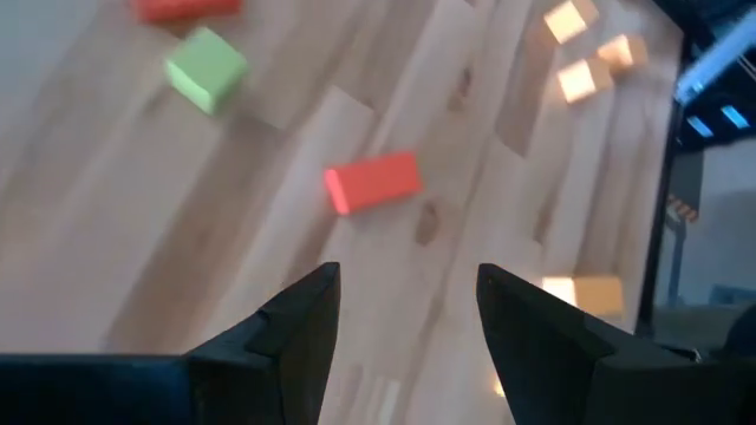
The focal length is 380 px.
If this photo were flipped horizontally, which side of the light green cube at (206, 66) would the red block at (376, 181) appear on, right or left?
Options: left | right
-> left
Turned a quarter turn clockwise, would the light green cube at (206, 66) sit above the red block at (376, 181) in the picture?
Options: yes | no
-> yes
